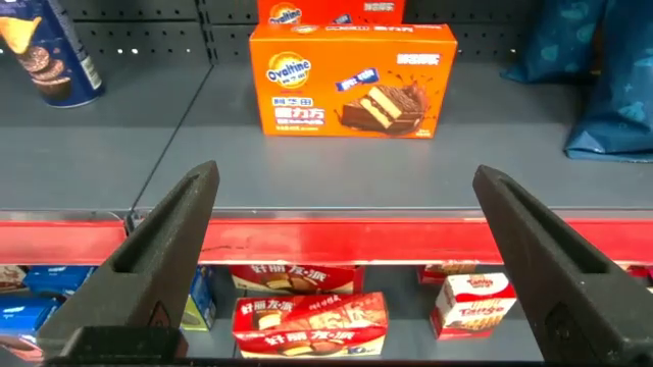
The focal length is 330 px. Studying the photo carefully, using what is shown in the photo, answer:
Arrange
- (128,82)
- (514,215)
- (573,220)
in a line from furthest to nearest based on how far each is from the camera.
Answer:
(128,82) → (573,220) → (514,215)

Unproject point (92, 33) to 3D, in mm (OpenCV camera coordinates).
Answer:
(-326, -209, 468)

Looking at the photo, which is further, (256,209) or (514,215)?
(256,209)

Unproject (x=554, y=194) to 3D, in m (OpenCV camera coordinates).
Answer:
(0.198, 0.011, 0.285)

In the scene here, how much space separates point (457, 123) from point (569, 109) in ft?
0.468

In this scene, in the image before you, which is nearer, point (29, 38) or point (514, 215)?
point (514, 215)

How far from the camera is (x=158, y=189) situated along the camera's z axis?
0.294m

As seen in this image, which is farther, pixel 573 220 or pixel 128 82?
pixel 128 82

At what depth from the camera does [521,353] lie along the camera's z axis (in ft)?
1.896

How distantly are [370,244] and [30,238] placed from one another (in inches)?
10.95

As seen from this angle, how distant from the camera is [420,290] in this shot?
0.650 metres

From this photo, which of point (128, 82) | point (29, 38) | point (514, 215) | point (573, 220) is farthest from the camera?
point (128, 82)

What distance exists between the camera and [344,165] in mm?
315

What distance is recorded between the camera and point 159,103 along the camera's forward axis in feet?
1.310

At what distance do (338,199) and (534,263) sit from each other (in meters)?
0.200

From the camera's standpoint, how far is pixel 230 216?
0.276 metres

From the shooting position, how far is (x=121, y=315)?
0.214 feet

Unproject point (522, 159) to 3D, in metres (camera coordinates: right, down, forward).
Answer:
(0.191, -0.021, 0.320)

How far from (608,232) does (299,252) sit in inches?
10.02

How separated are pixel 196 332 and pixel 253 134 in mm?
430

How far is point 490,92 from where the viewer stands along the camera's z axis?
0.419m

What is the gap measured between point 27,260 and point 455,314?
21.65 inches

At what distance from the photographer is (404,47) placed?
281 mm
